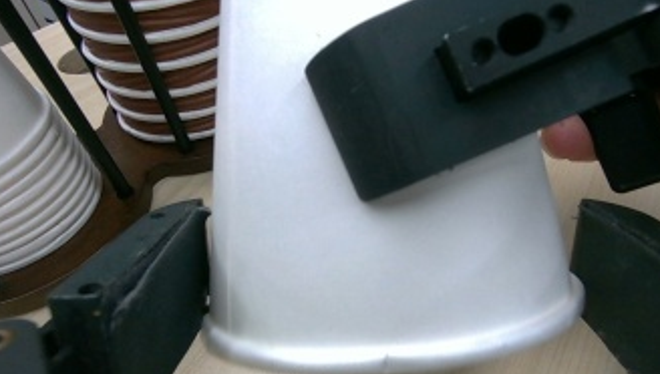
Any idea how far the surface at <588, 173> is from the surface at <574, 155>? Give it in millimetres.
It's about 113 mm.
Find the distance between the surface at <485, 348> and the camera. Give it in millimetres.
70 mm, roughly.
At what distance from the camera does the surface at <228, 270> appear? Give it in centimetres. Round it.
Around 9 cm.
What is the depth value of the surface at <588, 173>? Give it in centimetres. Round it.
I'd estimate 21 cm.
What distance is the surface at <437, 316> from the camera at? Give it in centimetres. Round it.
Approximately 7 cm.
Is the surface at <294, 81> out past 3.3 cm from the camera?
yes
